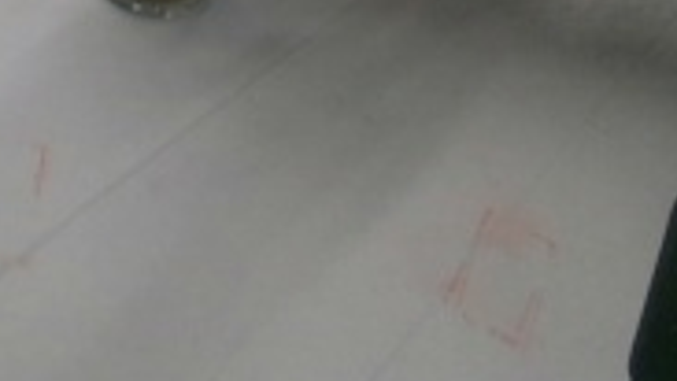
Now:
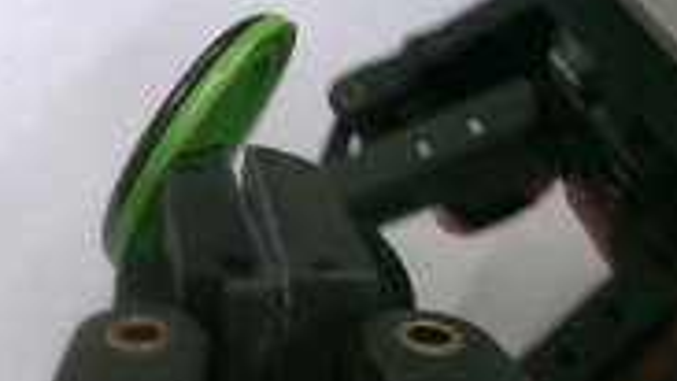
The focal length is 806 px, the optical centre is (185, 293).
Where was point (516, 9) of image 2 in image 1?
moved
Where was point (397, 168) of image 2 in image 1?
out of view
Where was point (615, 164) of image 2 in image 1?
out of view
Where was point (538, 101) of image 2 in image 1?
out of view
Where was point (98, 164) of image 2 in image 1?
out of view
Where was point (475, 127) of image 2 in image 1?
out of view
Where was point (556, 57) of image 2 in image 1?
out of view
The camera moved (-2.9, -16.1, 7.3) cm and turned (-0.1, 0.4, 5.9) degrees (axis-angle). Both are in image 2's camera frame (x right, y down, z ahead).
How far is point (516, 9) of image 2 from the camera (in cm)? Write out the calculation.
Match in image 1: it moved, so can't triangulate
Depth by eye ≈ 14.6 cm
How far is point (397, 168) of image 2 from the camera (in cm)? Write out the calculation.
Match in image 1: out of view, so can't triangulate
Depth by eye ≈ 15.2 cm
